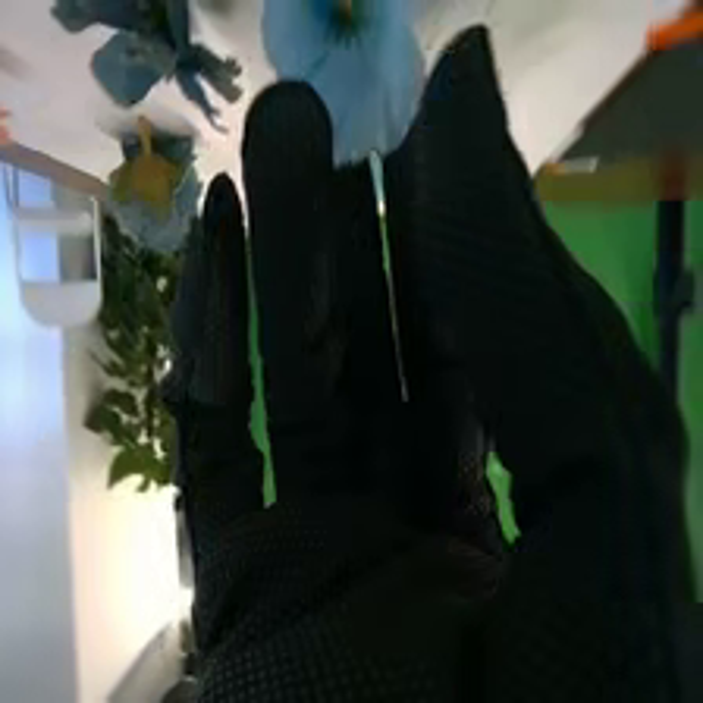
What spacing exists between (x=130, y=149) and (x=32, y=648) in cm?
332.9

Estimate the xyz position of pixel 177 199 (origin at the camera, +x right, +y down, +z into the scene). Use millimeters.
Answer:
(-90, -43, 179)

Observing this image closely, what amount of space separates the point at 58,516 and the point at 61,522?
32mm

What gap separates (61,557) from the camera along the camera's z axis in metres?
2.452

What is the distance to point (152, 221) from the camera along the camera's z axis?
6.90 inches

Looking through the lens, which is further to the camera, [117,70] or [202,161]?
[202,161]

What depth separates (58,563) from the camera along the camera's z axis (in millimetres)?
2451

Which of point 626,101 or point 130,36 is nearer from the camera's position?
point 130,36

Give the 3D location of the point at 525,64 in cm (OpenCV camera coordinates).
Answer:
(7.0, -6.6, 14.4)

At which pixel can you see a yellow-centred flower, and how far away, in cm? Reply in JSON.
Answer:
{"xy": [149, 180], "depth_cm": 17.4}

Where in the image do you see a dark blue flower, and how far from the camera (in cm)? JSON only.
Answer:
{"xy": [158, 54], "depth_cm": 9.0}

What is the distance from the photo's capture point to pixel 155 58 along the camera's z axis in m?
0.089

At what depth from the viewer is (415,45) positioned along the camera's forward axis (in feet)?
0.341

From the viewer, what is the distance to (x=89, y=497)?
2593 millimetres

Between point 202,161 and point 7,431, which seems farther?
point 7,431

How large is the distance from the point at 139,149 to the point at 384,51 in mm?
150

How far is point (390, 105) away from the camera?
3.99 inches

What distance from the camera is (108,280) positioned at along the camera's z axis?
103.97 inches

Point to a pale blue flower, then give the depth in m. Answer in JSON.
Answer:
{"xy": [346, 48], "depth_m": 0.100}
